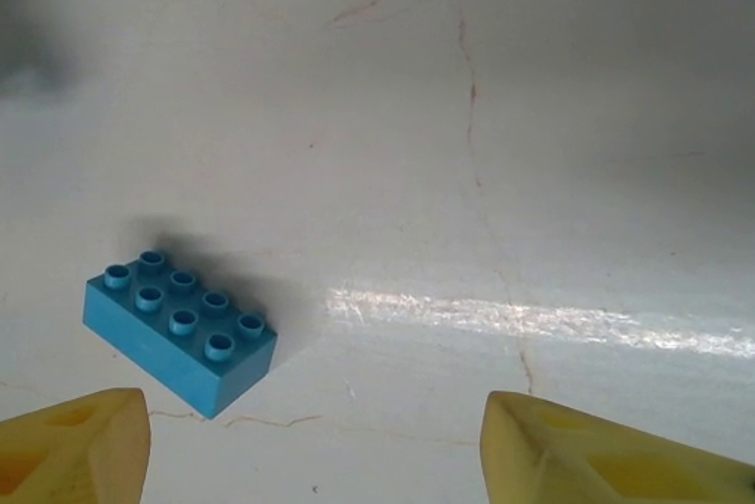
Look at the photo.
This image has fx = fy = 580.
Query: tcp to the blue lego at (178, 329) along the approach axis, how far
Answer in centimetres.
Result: 8.2cm
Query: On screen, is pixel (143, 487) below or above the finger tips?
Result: below
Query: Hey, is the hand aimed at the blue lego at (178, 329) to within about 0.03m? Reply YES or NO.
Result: NO
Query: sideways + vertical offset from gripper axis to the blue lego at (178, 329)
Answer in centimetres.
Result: left: 4.4cm and down: 4.6cm
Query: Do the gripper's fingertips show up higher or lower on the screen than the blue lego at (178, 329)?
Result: lower
